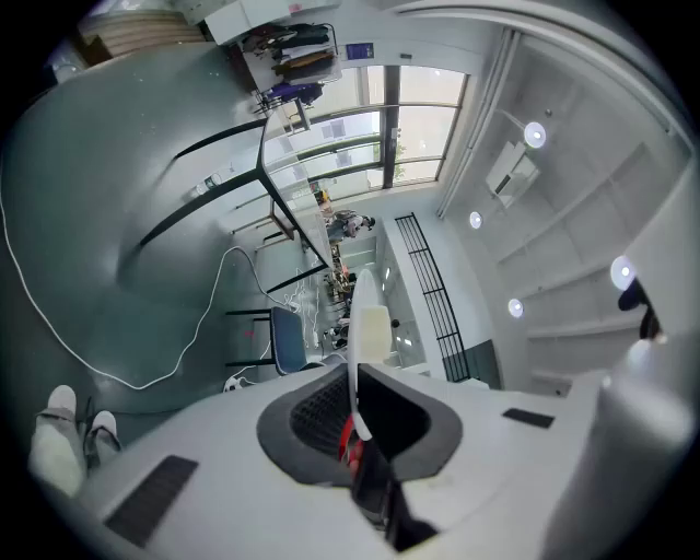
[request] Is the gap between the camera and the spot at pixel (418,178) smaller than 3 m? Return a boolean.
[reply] false
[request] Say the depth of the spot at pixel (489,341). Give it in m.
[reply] 4.66
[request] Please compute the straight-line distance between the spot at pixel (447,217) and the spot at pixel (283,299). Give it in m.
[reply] 6.85
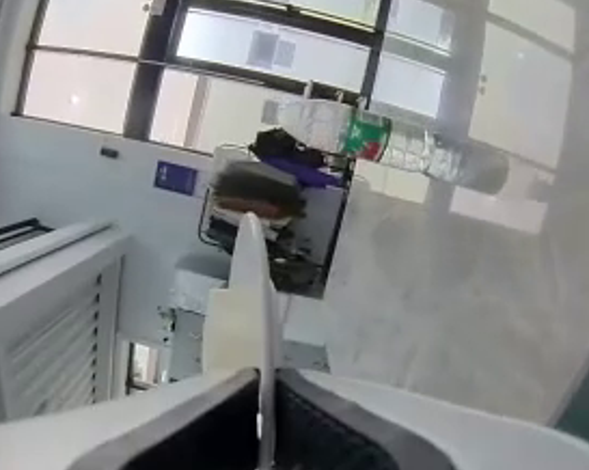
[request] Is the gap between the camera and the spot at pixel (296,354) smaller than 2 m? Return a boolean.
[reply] false
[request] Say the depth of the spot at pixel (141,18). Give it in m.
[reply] 3.22
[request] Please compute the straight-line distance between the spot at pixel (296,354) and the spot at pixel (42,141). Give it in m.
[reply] 3.92
